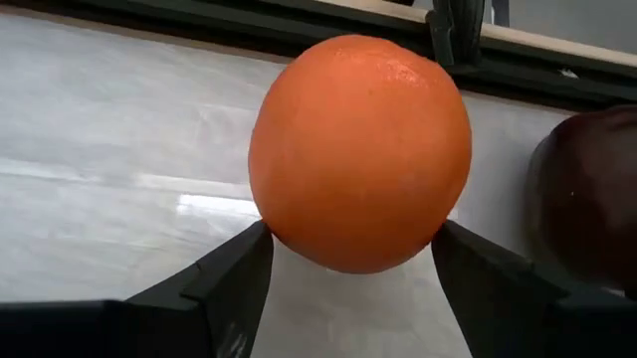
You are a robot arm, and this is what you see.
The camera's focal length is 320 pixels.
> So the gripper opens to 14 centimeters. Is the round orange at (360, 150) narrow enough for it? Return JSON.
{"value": true}
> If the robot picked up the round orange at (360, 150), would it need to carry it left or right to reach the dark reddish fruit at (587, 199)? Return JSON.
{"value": "right"}
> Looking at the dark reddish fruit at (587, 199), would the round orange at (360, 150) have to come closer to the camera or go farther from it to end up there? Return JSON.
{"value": "farther"}
